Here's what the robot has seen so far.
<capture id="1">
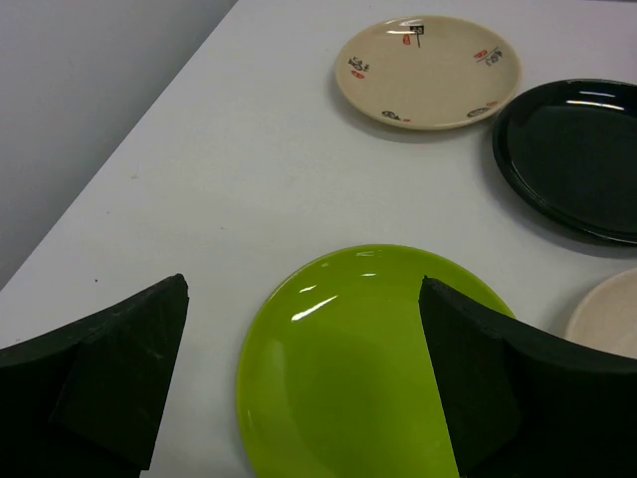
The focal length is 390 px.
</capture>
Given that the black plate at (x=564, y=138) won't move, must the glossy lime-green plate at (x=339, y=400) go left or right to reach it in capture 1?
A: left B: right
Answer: B
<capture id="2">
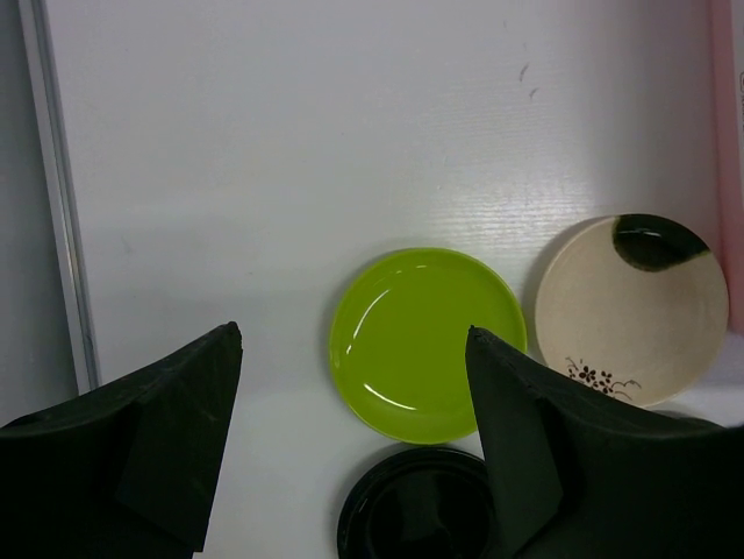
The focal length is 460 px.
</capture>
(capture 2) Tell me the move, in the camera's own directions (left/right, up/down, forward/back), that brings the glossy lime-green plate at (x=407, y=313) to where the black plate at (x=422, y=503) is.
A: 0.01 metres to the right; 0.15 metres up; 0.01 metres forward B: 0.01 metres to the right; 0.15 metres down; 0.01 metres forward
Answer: B
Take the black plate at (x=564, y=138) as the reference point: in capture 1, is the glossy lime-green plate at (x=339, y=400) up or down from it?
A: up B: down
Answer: B
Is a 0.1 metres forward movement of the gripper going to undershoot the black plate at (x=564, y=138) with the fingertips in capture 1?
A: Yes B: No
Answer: A
